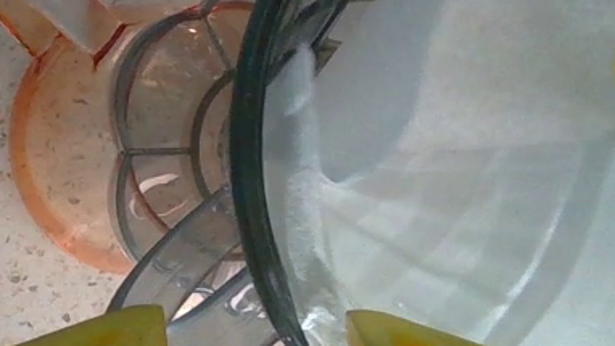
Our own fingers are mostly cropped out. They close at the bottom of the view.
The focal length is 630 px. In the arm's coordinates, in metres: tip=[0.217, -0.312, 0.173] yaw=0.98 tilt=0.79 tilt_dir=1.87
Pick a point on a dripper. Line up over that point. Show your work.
Dripper: pixel (269, 81)
Where the gripper would land: (232, 333)
Offset right in the picture ~ 0.000 m
Offset up in the picture ~ 0.039 m
Picture right, in the arm's axes = (cos(yaw), sin(yaw)) = (cos(0.98), sin(0.98)) = (0.557, 0.830)
Picture up, in the arm's axes = (-sin(yaw), cos(yaw)) = (-0.830, 0.557)
Move = offset right * picture right + offset up * picture up = 0.000 * (0.557, 0.830) + 0.039 * (-0.830, 0.557) = (-0.032, 0.022) m
Target = tip + move = (0.217, -0.312) + (-0.032, 0.022) = (0.185, -0.290) m
Distance to move = sqrt((-0.032)**2 + 0.022**2) = 0.039 m
Already lined up (within 0.02 m)? 0.039 >= 0.02, so no
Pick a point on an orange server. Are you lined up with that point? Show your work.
Orange server: pixel (52, 177)
Where the gripper would land: (232, 333)
Offset right in the picture ~ 0.011 m, after correcting for the viewing angle (in raw pixels, the point is left of the landing spot)
Offset up in the picture ~ 0.025 m
Picture right, in the arm's axes = (cos(yaw), sin(yaw)) = (cos(0.98), sin(0.98)) = (0.557, 0.830)
Picture up, in the arm's axes = (-sin(yaw), cos(yaw)) = (-0.830, 0.557)
Move = offset right * picture right + offset up * picture up = 0.011 * (0.557, 0.830) + 0.025 * (-0.830, 0.557) = (-0.015, 0.023) m
Target = tip + move = (0.217, -0.312) + (-0.015, 0.023) = (0.202, -0.289) m
Distance to move = sqrt((-0.015)**2 + 0.023**2) = 0.027 m
Lined up (within 0.02 m)? 0.027 >= 0.02, so no
